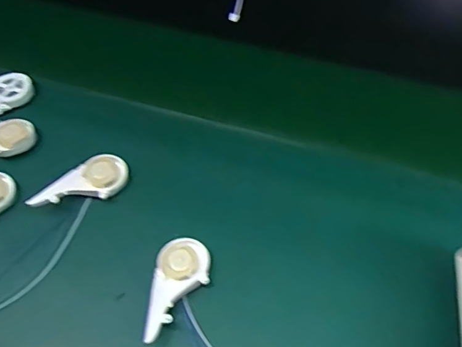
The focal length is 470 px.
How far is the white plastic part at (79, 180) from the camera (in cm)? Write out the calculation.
Opposite edges: (32, 207), (115, 155)
Real size ≈ 9.9 cm
Size in the image = √((115 − 32)² + (207 − 155)²) = 98 px
Depth = focal length × real size / size in the image = 470 × 9.9 / 98 = 47.5 cm
